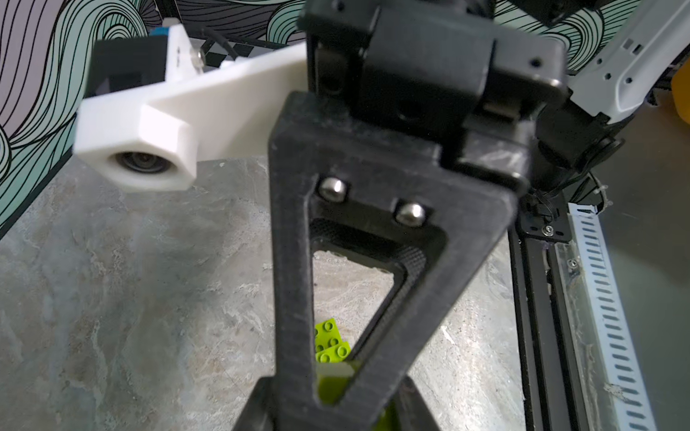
Comparing the surface at (541, 84) with the surface at (539, 223), the object at greater depth is the surface at (539, 223).
Comparing the surface at (124, 391) with the surface at (634, 195), the object at greater depth is the surface at (634, 195).
Comparing the surface at (22, 204) with the surface at (159, 58), the object at greater depth is the surface at (22, 204).
From the viewpoint of this photo, the surface at (19, 90) is 44 centimetres away.
Taking depth into account, the surface at (541, 84) and the surface at (159, 58) are 12 centimetres apart.
